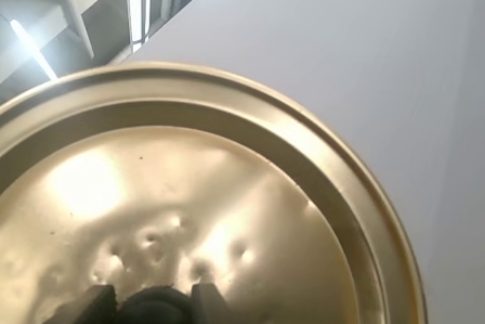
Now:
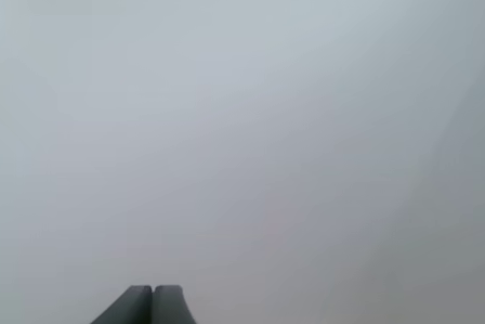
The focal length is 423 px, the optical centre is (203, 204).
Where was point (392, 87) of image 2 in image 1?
[387, 165]
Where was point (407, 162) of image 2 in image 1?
[422, 226]
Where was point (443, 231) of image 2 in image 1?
[470, 274]
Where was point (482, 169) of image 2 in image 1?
[484, 208]
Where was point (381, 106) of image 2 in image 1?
[384, 186]
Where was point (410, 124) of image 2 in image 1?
[413, 192]
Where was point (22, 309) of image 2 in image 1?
out of view
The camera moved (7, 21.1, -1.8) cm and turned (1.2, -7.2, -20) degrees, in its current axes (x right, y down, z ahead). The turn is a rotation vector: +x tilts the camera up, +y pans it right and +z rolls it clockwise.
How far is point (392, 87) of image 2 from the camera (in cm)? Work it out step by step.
In image 1: (387, 165)
Lens distortion: small
With the camera's turn undone = (387, 165) rotated by (-1.2, 7.2, 20) degrees = (454, 251)
Parallax in y = 251 − 87 = 164 px
Pixels from centre = 251 − 204 = 47 px
Depth = (focal length × move down − pixels from centre × move ahead) / parallax = (423 × 21.1 − 47 × (-1.8)) / 164 = (8925.3 − (-84.6)) / 164 = 9009.9 / 164 = 54.9 cm
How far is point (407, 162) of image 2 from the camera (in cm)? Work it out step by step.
In image 1: (422, 226)
Lens distortion: small
With the camera's turn undone = (422, 226) rotated by (-1.2, 7.2, 20) degrees = (470, 326)
Parallax in y = 326 − 162 = 164 px
Pixels from centre = 326 − 204 = 122 px
Depth = (focal length × move down − pixels from centre × move ahead) / parallax = (423 × 21.1 − 122 × (-1.8)) / 164 = (8925.3 − (-219.6)) / 164 = 9144.9 / 164 = 55.8 cm
